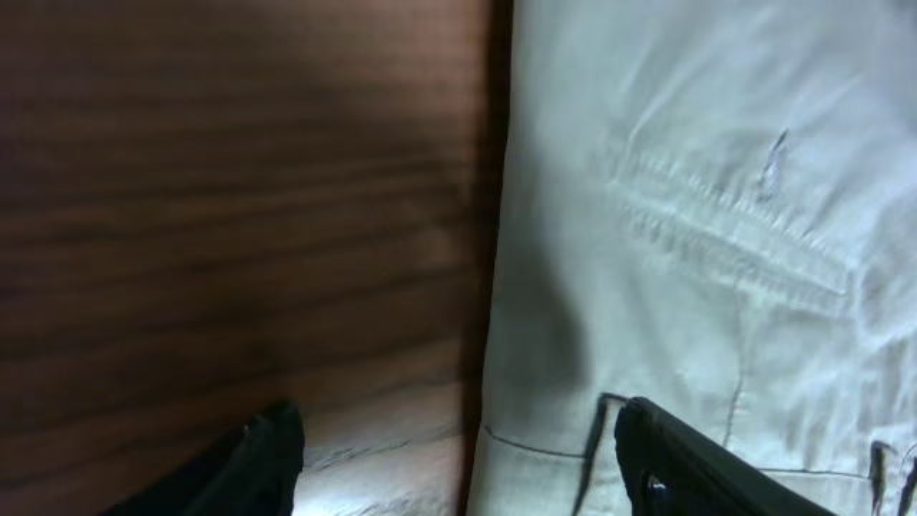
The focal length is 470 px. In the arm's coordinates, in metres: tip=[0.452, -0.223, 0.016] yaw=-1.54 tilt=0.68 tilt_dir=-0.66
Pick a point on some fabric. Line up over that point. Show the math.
Fabric: at (705, 277)
Spot straight below the gripper: (418, 400)
Error right in the picture ≈ 0.094 m
Error up in the picture ≈ 0.031 m
Picture right, in the arm's axes = (cos(yaw), sin(yaw)) = (cos(-1.54), sin(-1.54)) = (0.031, -1.000)
Picture up, in the arm's axes = (-sin(yaw), cos(yaw)) = (1.000, 0.031)
Move = error right × picture right + error up × picture up = 0.094 × (0.031, -1.000) + 0.031 × (1.000, 0.031) = (0.034, -0.093) m
Target = tip + move = (0.452, -0.223) + (0.034, -0.093) = (0.486, -0.316) m
Length of the move = √(0.034² + (-0.093)²) = 0.099 m
Lined up before the move (within 0.02 m)? 0.099 ≥ 0.02, so no
